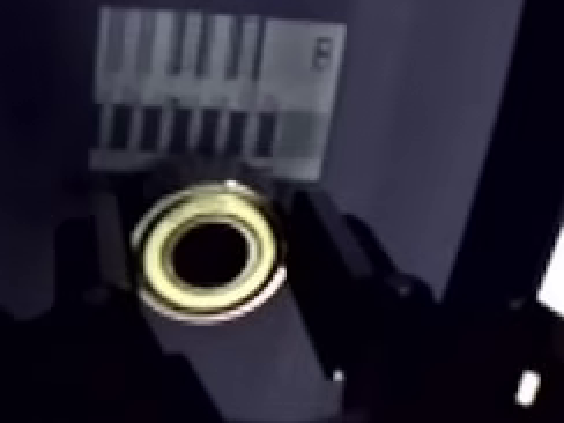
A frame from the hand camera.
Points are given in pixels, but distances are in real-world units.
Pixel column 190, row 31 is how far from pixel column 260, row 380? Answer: Best guess: 9.5 cm.
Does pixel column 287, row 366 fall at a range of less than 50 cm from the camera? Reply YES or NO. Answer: YES
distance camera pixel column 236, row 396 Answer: Around 22.6 cm.
